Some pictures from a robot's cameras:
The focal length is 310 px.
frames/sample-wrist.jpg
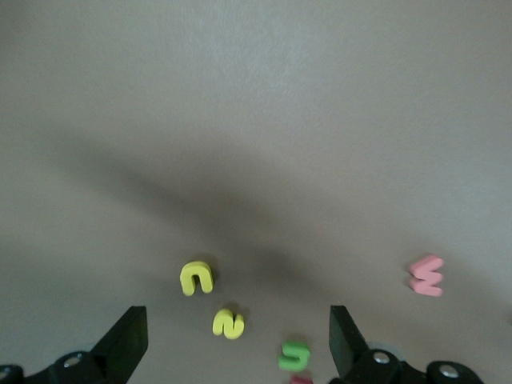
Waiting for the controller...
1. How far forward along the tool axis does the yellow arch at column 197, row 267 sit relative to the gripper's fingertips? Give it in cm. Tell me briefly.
Still 7.2 cm.
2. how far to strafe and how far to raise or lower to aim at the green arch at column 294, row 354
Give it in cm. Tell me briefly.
I'd say 4.1 cm right and 8.2 cm down.
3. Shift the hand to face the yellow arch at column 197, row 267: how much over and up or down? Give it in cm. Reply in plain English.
3.7 cm left and 0.1 cm up in the end effector's frame.
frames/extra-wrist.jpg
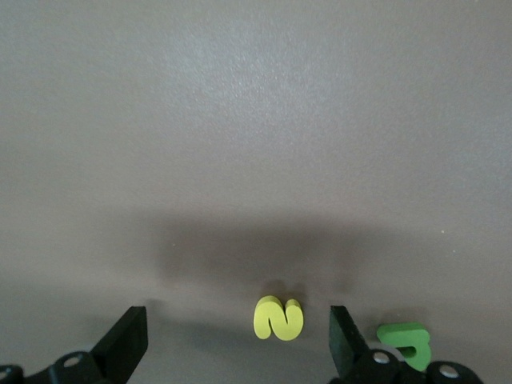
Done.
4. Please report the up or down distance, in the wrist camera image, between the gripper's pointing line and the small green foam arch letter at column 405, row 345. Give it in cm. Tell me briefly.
Target offset 1.3 cm down.
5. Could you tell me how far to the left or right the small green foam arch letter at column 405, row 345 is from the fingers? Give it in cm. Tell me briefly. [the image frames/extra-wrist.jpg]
It comes to 8.5 cm right.
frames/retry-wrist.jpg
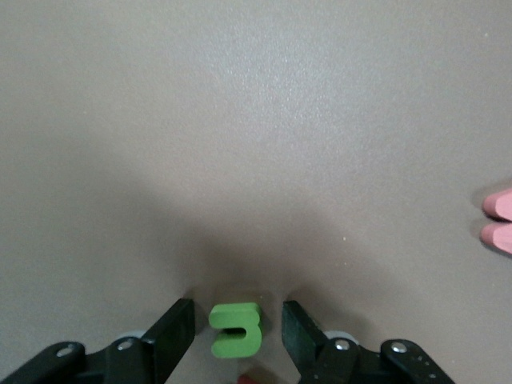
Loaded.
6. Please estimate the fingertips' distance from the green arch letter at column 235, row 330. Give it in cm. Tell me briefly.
Something like 1.3 cm.
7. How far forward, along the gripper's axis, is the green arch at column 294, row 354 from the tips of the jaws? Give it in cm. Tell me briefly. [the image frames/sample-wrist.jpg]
9.3 cm forward.
